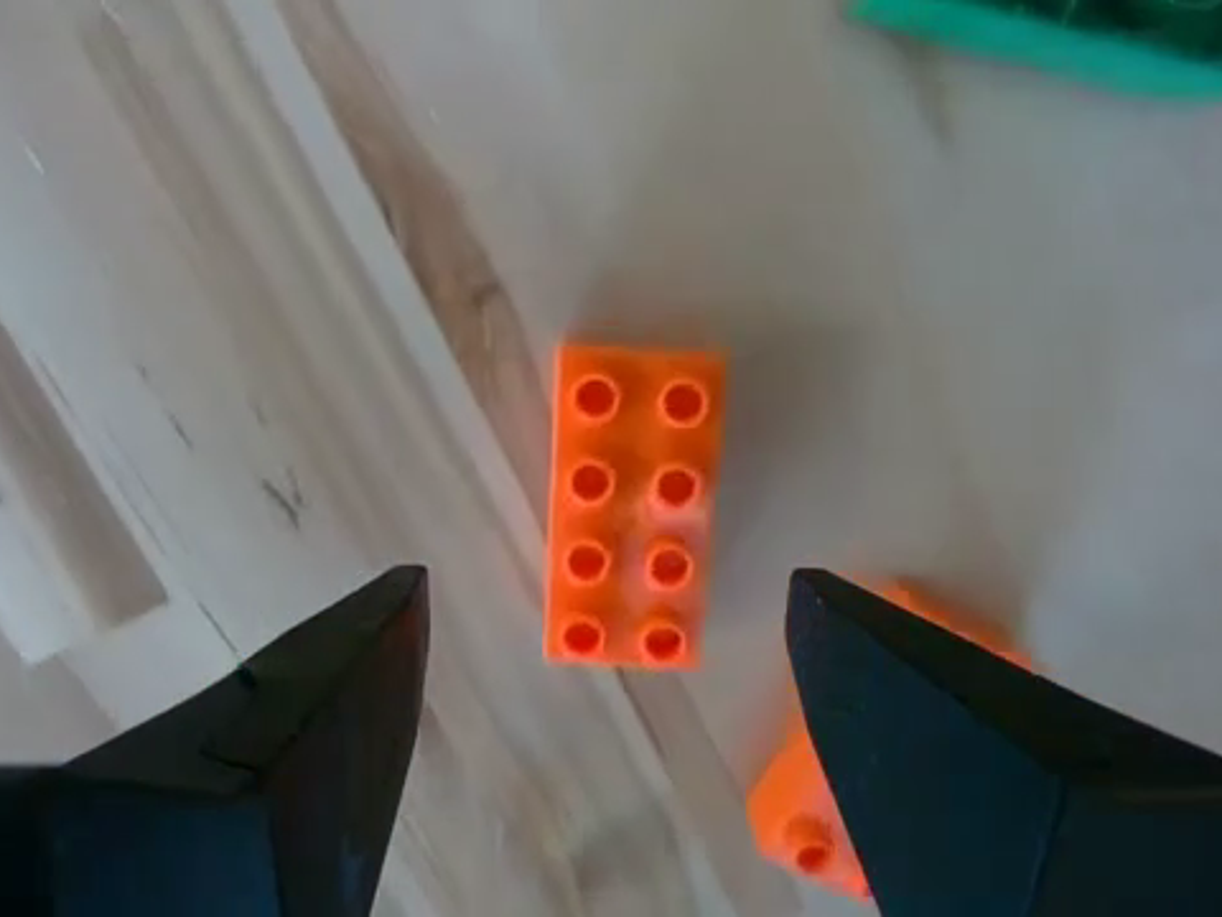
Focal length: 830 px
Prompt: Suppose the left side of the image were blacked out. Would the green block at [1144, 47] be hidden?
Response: No.

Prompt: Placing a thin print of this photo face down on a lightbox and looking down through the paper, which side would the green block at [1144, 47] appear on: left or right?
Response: Left.

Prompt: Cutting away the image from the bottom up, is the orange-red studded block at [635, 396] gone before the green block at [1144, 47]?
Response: Yes.

